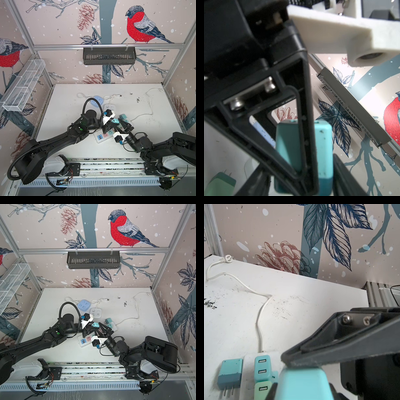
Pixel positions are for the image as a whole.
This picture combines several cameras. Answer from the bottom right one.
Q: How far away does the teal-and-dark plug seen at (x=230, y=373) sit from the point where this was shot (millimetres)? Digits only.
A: 275
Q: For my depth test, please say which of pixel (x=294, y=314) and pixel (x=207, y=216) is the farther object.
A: pixel (x=207, y=216)
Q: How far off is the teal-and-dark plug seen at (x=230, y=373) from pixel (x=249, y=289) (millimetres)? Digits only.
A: 292
